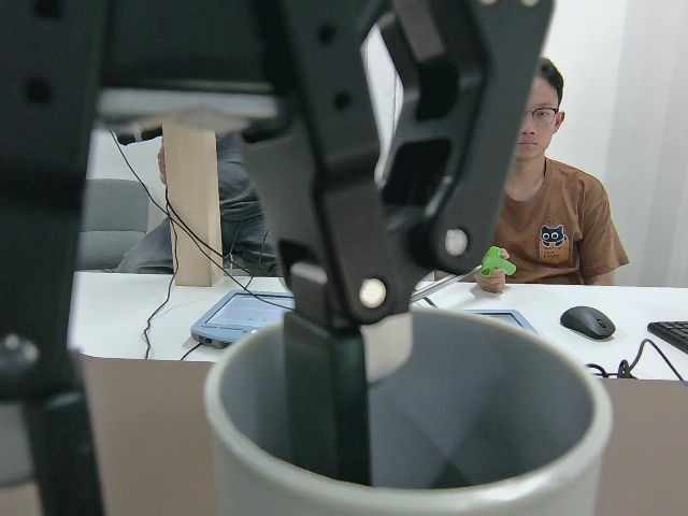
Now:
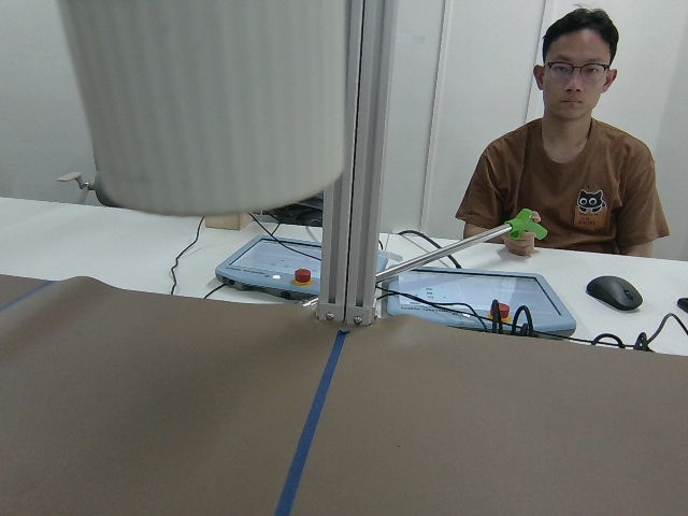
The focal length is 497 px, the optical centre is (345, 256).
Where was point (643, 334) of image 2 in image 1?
[624, 362]
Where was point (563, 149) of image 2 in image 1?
[523, 188]
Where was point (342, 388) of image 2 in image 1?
hidden
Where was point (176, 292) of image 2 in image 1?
[151, 356]
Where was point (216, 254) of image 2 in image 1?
[190, 312]
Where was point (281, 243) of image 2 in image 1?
[256, 297]
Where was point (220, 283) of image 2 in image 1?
[197, 342]
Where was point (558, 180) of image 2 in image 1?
[521, 217]
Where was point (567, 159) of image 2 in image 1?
[526, 197]
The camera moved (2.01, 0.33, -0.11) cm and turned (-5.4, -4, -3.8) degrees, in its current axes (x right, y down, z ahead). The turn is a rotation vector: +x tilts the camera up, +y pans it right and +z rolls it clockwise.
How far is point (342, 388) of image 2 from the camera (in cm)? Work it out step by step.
In image 1: hidden, so can't triangulate
Depth by eye ≈ 46.6 cm
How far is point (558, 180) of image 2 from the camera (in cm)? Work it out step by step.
In image 1: (521, 217)
Lens distortion: small
Corrected for the turn = (521, 217) rotated by (5.4, 4, 3.8) degrees = (567, 181)
Parallax in x = 567 - 558 = 9 px, too small to triangulate
Depth by eye ≈ 137.1 cm
